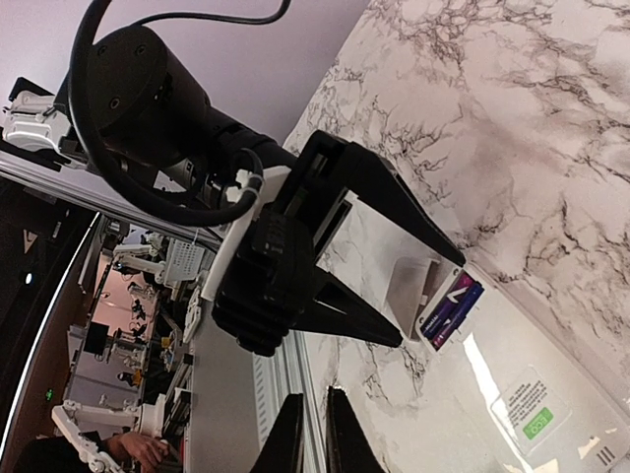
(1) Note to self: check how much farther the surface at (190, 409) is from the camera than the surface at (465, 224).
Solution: 47.3 cm farther.
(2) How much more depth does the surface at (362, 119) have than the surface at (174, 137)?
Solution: Looks like 22.5 cm.
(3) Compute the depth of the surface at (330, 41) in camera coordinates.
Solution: Maybe 58.2 cm.
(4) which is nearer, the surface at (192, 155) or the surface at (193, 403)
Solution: The surface at (192, 155), it seems.
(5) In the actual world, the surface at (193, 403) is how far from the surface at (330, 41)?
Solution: About 81.0 cm, straight-line.
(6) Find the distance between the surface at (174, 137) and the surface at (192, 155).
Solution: Around 2.8 cm.
